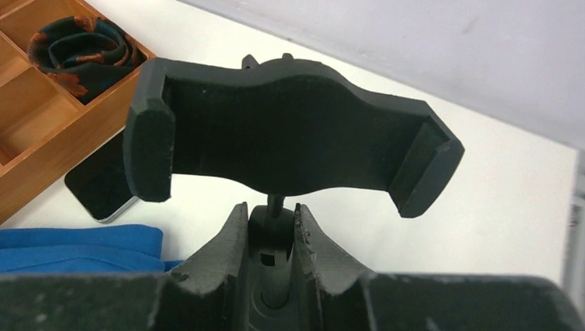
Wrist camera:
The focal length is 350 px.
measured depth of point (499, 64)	35.6 cm.
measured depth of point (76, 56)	33.5 cm.
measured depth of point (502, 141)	37.9 cm.
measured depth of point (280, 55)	41.8 cm.
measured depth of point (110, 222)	31.6 cm.
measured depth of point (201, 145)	8.0 cm.
